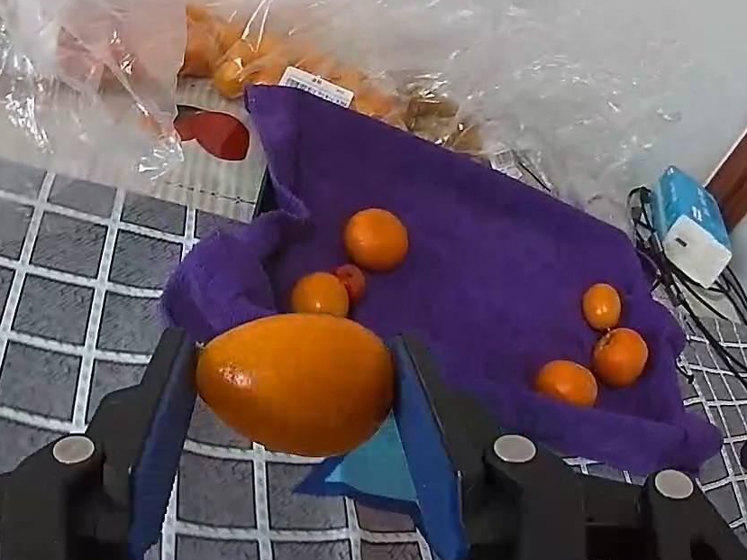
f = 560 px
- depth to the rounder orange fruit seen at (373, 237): 32.6 cm
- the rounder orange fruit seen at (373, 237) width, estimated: 3.9 cm
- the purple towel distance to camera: 39.0 cm
